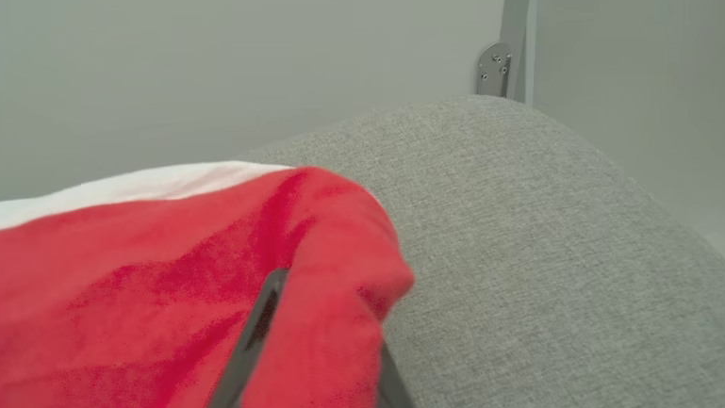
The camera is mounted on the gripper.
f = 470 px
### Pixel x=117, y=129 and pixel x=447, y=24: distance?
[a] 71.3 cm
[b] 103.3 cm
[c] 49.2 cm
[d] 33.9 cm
[d]

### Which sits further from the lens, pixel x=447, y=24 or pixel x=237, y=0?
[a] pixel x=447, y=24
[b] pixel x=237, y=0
[a]

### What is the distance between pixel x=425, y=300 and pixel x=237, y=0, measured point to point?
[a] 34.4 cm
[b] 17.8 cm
[a]

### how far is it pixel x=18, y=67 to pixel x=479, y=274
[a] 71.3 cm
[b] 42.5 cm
[b]

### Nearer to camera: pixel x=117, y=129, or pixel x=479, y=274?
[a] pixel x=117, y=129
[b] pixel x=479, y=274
[b]

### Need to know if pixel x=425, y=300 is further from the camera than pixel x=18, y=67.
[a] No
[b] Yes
[a]

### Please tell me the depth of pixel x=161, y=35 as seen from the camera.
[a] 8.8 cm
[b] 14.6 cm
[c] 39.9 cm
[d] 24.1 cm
[c]

